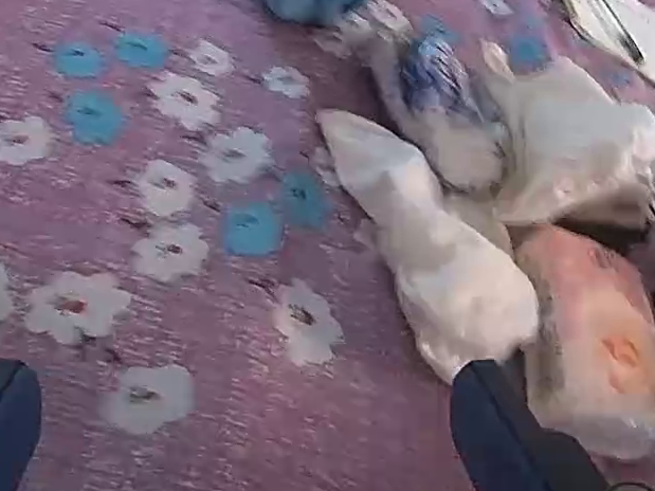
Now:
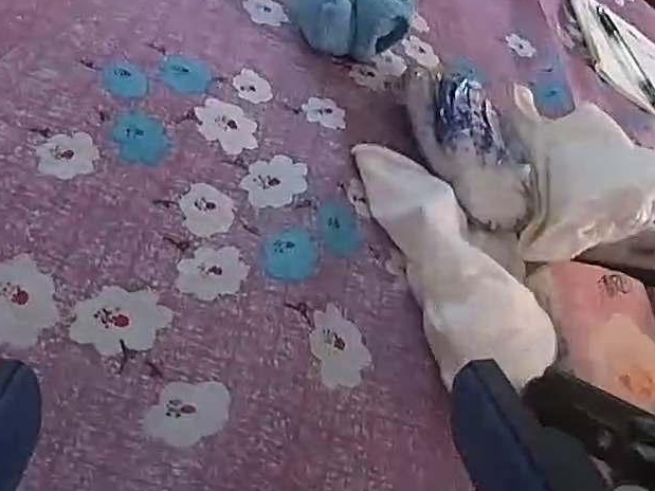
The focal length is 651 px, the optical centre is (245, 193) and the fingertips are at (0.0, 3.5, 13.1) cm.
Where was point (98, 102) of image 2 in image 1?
[51, 84]
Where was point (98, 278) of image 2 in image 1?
[53, 265]
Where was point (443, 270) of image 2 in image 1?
[416, 236]
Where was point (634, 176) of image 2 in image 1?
[612, 131]
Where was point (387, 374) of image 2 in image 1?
[360, 347]
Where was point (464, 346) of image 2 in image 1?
[439, 316]
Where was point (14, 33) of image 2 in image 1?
out of view
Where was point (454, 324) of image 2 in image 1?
[428, 293]
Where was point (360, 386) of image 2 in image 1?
[330, 362]
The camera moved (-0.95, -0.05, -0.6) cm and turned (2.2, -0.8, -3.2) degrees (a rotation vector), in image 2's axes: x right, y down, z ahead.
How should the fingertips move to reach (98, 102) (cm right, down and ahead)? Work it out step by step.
Match in image 1: (51, 84)
Lens distortion: too large to triangulate
Estimated depth ≈ 20.9 cm
Right of the camera = (x - centre x) · depth / focal length = (98 - 245) · 20.9 / 651 = -4.7 cm
Down from the camera = (y - centre y) · depth / focal length = (102 - 193) · 20.9 / 651 = -2.9 cm
From the fingertips = (right, down, depth) - fingertips = (-4.7, -2.9, 20.9) - (0.0, 3.5, 13.1) = (-4.7, -6.4, 7.8) cm
Between the fingers? no
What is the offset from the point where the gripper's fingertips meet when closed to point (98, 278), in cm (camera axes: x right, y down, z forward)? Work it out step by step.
Match in image 1: (53, 265)
Lens distortion: too large to triangulate
Estimated depth ≈ 16.7 cm
Right of the camera = (x - centre x) · depth / focal length = (98 - 245) · 16.7 / 651 = -3.8 cm
Down from the camera = (y - centre y) · depth / focal length = (278 - 193) · 16.7 / 651 = 2.2 cm
From the fingertips = (right, down, depth) - fingertips = (-3.8, 2.2, 16.7) - (0.0, 3.5, 13.1) = (-3.8, -1.3, 3.6) cm
Between the fingers? no
